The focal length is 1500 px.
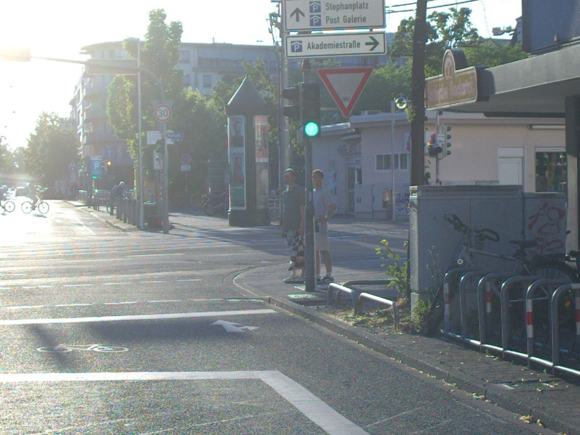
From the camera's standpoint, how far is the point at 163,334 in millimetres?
16155

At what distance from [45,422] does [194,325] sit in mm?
7452

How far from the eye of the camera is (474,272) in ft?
47.4

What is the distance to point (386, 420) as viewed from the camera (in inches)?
405

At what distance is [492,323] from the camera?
1322cm

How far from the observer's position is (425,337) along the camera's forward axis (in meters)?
14.9

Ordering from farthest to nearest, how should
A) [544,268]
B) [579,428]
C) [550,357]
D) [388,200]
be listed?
[388,200] > [544,268] > [550,357] > [579,428]

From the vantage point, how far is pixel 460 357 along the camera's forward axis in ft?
43.4

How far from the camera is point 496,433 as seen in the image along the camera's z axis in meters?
9.68

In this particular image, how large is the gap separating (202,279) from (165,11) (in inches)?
1371

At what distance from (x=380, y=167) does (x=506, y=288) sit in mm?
44299

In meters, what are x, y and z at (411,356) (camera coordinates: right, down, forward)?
(1.10, 1.26, 13.63)

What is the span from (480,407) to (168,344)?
5057 mm

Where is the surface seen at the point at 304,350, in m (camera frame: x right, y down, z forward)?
(0.14, 1.30, 14.74)

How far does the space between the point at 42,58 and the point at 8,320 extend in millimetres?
31070

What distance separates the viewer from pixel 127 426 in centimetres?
981

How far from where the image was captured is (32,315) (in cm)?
1838

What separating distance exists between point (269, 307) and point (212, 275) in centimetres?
675

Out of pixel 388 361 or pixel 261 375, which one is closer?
pixel 261 375

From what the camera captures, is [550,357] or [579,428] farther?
[550,357]

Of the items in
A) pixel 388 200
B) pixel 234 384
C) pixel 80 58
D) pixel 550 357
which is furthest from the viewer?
pixel 388 200

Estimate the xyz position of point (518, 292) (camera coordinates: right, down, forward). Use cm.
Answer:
(211, 69, 1389)

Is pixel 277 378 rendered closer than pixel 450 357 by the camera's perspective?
Yes
